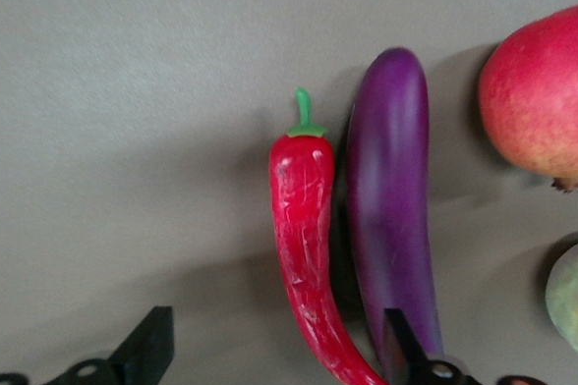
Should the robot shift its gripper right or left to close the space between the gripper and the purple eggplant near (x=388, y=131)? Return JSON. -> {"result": "right"}
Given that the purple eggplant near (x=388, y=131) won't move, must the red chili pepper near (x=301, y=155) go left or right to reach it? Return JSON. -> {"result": "right"}
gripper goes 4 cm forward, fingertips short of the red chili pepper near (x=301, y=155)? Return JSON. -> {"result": false}
